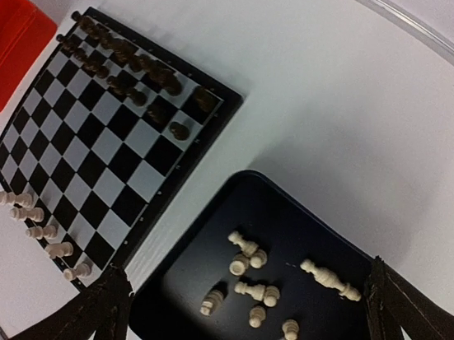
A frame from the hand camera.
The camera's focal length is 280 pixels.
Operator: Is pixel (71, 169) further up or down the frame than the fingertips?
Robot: up
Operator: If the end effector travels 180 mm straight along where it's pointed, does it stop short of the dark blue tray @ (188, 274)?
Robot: no
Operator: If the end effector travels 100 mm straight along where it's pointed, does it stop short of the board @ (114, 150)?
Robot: yes
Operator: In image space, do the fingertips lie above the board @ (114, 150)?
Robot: no
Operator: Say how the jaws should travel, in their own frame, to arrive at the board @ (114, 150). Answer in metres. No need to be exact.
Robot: left: 0.14, down: 0.04, forward: 0.19
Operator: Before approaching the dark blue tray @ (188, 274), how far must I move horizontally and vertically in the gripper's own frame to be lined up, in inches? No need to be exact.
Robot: left: 2, down: 6
